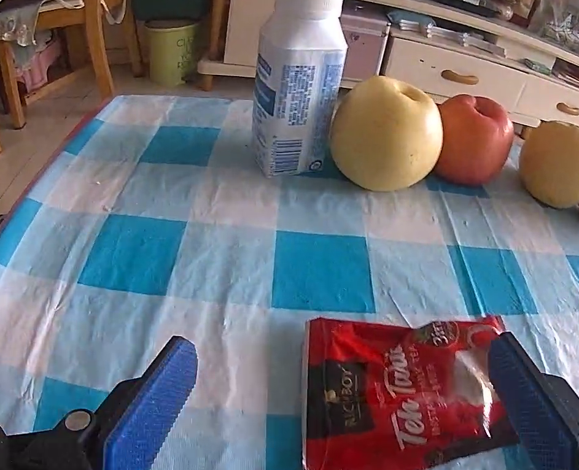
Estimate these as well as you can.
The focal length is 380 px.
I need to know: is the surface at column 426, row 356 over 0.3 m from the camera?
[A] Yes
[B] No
B
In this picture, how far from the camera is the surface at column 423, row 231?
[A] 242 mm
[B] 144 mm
A
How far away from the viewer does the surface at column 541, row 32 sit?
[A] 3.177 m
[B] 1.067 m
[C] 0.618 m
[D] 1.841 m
B
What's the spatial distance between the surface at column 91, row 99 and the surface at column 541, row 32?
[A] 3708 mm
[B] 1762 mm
B
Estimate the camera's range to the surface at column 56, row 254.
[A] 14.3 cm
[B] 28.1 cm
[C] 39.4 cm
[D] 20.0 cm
D
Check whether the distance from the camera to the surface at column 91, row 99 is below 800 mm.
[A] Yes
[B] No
B
